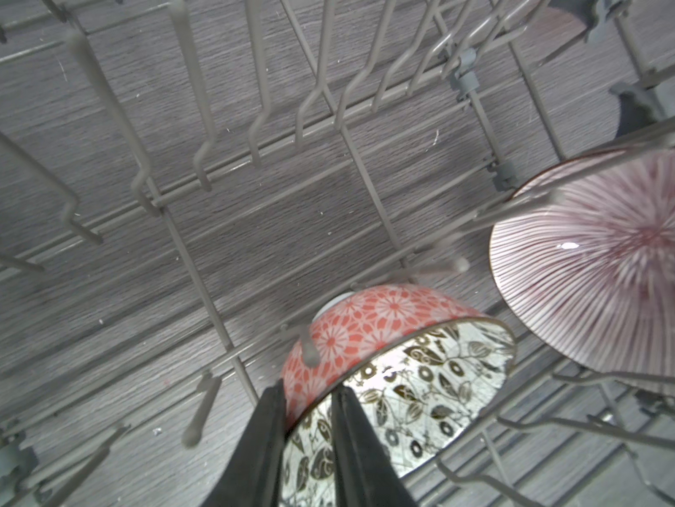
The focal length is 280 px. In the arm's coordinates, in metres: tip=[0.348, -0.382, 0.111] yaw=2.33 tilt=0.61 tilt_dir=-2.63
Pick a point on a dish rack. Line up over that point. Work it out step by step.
Dish rack: at (27, 472)
Spot straight below the gripper: (303, 404)
Offset right in the image ≈ -0.129 m
Offset up in the image ≈ -0.051 m
Image right, in the arm's axes = (cos(yaw), sin(yaw)) = (cos(2.33), sin(2.33)) = (-0.688, 0.725)
Image up, in the arm's axes = (-sin(yaw), cos(yaw)) = (-0.725, -0.688)
Move = offset right × image right + offset up × image up = -0.129 × (-0.688, 0.725) + (-0.051) × (-0.725, -0.688) = (0.126, -0.058) m
Target = tip + move = (0.348, -0.382) + (0.126, -0.058) = (0.474, -0.440) m
Length of the move = √(0.126² + (-0.058)²) = 0.139 m
Lined up before moving (within 0.02 m)? 0.139 ≥ 0.02, so no
